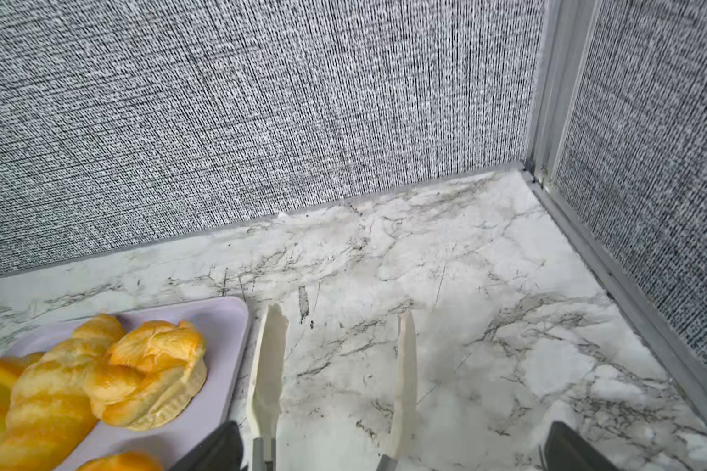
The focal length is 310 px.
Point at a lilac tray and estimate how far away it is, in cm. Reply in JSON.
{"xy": [220, 316], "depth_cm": 32.5}
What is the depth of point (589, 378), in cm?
23.8
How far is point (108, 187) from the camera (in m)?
0.41
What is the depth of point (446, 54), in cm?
36.5
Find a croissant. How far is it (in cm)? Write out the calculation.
Pixel: (140, 387)
Edge pixels: (115, 343), (184, 407)
Size in the image = √((184 − 115)² + (407 − 343)²) = 94 px
Real size ≈ 7.4 cm
Depth = focal length × real size / size in the image = 310 × 7.4 / 94 = 24.4 cm
